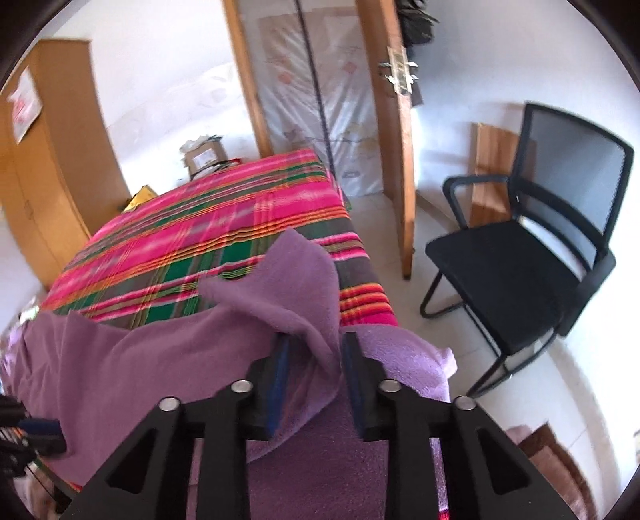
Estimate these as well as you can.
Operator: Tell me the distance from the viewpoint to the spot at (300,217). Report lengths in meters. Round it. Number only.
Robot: 0.29
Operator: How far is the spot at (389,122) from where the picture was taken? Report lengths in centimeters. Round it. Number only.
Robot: 113
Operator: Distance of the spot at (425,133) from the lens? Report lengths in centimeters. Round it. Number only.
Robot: 123
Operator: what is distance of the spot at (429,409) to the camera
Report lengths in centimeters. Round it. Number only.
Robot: 7
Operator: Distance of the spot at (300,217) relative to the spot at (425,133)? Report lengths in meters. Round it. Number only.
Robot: 1.41
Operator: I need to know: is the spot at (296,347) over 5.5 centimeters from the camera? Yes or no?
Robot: yes
